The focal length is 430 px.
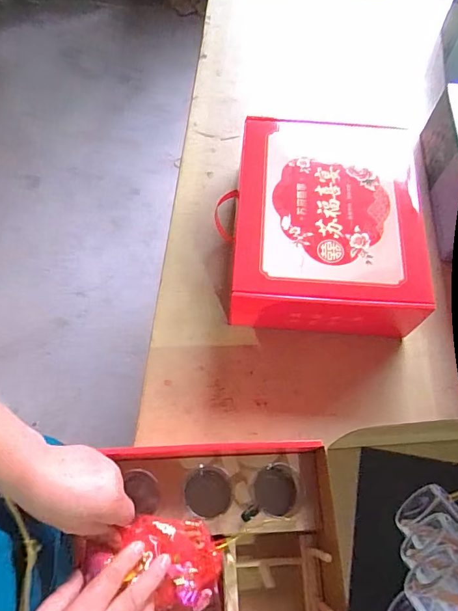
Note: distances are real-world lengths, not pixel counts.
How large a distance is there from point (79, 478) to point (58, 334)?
3.458 ft

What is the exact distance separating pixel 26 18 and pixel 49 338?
1.656 metres

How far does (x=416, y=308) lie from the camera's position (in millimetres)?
584

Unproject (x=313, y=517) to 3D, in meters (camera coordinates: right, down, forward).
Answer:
(0.101, 0.255, 0.515)

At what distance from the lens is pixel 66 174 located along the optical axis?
1680 mm

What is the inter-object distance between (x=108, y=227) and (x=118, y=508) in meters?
1.313

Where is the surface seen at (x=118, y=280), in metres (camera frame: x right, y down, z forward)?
(-0.386, -0.089, 1.503)

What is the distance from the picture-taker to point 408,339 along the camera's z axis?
2.189ft

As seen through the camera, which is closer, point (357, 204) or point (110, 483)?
point (110, 483)

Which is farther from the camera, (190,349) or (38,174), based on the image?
(38,174)

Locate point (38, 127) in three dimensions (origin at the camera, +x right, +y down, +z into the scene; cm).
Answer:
(-77.9, -73.0, 175.9)

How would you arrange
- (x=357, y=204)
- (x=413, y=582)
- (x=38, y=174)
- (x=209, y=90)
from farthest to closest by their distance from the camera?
1. (x=38, y=174)
2. (x=209, y=90)
3. (x=357, y=204)
4. (x=413, y=582)

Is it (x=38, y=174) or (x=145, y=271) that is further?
(x=38, y=174)

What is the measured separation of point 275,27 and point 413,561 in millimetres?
1076

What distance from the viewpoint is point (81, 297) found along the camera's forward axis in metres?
1.454

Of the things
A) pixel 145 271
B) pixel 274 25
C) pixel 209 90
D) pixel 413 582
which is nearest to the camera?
pixel 413 582

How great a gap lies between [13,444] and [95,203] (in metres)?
1.377

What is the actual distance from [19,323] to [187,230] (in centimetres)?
88.9

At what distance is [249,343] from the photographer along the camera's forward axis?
0.672 m

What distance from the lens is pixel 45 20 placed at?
2030 mm

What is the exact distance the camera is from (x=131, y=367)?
137.9 cm

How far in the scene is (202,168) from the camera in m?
0.819

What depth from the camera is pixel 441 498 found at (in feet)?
1.499
